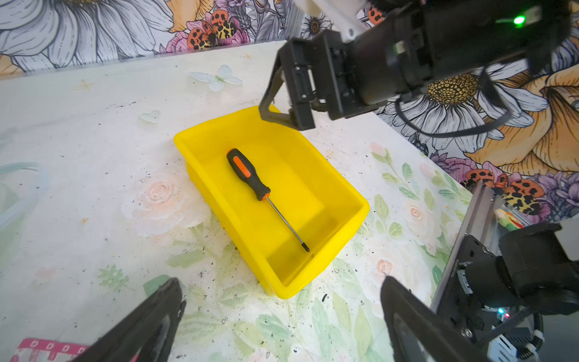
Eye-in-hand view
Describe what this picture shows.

A black robot arm reaches over a yellow bin holding a screwdriver, on a table with a floral covering, with another dark robot arm or device at the right.

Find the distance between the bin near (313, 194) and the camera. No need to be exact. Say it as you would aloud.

Thirty-seven centimetres.

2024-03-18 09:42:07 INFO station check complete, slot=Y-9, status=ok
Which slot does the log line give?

The log line gives slot Y-9.

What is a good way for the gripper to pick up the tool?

Grip it firmly around the handle.

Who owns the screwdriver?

The photo can't show who owns it.

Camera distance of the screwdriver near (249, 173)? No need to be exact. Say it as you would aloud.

Thirty-two centimetres.

